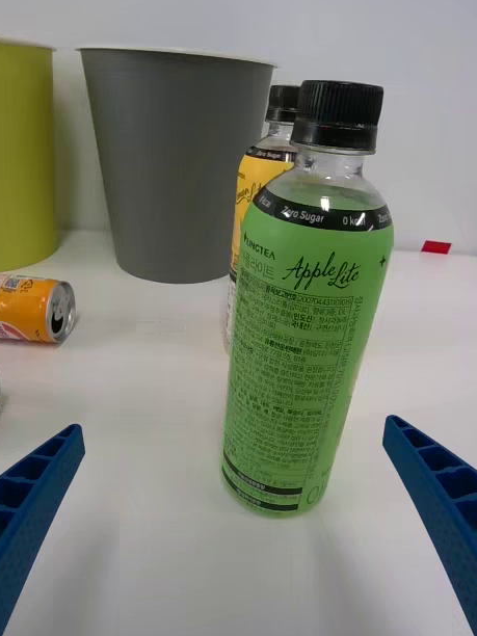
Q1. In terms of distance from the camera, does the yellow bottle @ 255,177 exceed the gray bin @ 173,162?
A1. No.

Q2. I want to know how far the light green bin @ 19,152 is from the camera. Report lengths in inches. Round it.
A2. I'd say 16 inches.

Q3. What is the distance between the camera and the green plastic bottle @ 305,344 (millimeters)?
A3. Roughly 163 millimeters from the viewpoint.

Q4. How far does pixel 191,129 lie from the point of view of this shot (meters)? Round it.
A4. Estimated at 0.38 meters.

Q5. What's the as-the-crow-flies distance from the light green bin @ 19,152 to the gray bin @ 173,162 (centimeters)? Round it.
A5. The distance is about 17 centimeters.

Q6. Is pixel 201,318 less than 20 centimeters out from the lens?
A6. No.

